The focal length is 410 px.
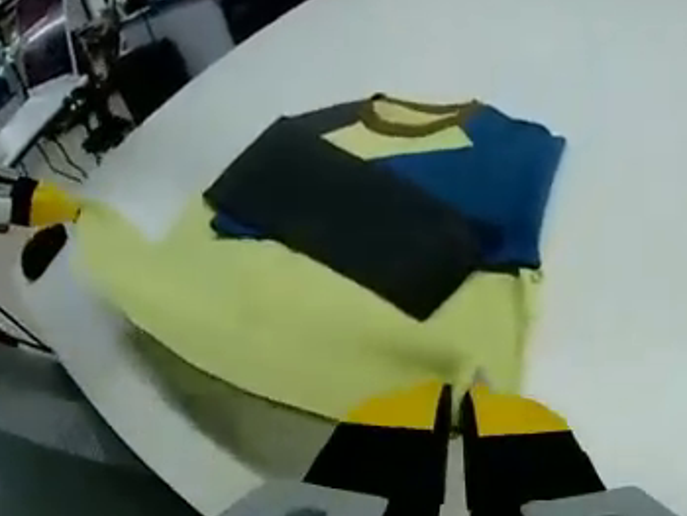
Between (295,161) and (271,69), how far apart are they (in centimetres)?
31.3

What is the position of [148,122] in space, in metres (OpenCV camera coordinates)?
(-0.371, -0.225, 0.674)

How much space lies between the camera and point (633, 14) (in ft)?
1.521

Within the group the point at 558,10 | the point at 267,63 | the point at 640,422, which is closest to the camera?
the point at 640,422

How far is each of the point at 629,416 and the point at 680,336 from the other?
6.5cm

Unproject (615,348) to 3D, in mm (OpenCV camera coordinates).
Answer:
(159, 61, 208)

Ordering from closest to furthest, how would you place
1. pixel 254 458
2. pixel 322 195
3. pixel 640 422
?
1. pixel 640 422
2. pixel 254 458
3. pixel 322 195

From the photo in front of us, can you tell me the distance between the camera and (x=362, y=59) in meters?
0.559

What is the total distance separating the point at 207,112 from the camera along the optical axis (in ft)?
1.970

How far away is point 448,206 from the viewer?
317mm

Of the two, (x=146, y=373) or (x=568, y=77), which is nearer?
(x=146, y=373)

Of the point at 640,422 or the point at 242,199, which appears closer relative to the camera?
the point at 640,422

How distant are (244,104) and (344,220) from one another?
1.094ft

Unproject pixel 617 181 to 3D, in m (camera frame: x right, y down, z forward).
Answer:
(0.222, -0.058, 0.281)

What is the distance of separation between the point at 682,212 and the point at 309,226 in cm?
30.8

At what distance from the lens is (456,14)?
599 mm

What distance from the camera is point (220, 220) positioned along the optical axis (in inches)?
15.66

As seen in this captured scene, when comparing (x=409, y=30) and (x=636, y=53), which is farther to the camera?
(x=409, y=30)

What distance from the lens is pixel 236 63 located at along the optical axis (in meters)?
0.722

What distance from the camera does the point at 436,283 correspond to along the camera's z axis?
28.1 centimetres

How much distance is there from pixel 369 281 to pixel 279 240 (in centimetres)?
9.7

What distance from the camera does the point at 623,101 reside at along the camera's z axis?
13.36 inches

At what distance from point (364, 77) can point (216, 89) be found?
0.291m
